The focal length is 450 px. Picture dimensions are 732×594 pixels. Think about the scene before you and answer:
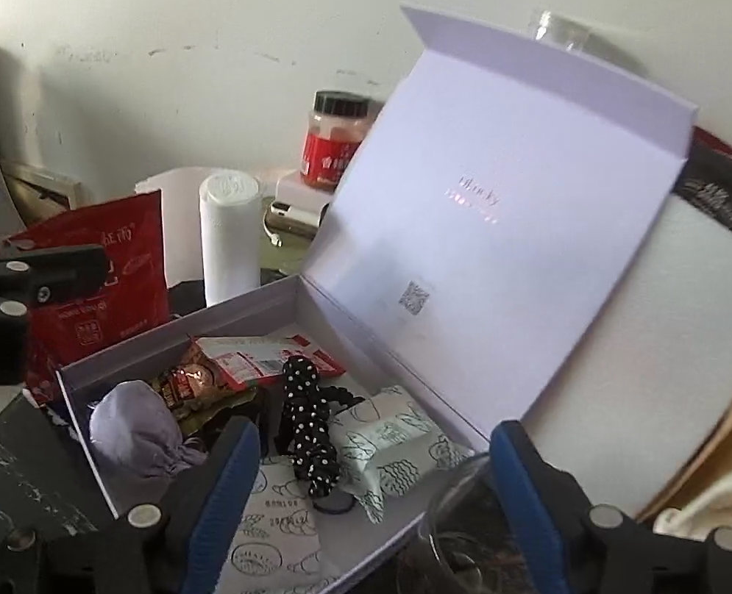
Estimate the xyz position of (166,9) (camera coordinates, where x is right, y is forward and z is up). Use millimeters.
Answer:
(-284, 502, 409)

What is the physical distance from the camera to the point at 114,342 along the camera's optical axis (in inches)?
11.93

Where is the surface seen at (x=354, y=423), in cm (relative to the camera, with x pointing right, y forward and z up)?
(-0.8, 29.9, -8.6)

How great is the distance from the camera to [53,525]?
23.0 cm

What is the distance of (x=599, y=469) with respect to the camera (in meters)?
0.255

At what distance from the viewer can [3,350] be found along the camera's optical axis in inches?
3.38

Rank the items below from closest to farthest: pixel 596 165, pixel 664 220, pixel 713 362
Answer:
pixel 713 362 → pixel 664 220 → pixel 596 165

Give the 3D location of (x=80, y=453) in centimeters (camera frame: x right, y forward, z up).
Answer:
(-21.7, 27.9, -11.8)

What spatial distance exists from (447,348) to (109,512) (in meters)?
0.267

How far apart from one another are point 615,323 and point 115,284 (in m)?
0.335

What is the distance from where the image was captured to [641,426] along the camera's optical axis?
238 mm

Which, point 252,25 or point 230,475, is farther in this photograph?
point 252,25

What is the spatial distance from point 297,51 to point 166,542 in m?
0.538

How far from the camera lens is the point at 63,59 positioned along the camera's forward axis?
61.0cm

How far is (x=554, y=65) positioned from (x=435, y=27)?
0.102 meters

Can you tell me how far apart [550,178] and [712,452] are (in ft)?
0.685

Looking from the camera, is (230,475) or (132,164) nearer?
(230,475)

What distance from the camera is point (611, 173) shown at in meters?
0.249

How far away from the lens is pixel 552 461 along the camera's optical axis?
27.6 centimetres

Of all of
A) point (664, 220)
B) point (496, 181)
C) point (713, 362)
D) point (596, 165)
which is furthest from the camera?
point (496, 181)

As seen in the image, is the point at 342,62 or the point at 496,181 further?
the point at 342,62

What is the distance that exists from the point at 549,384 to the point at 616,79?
191mm

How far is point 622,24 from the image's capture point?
0.333 m
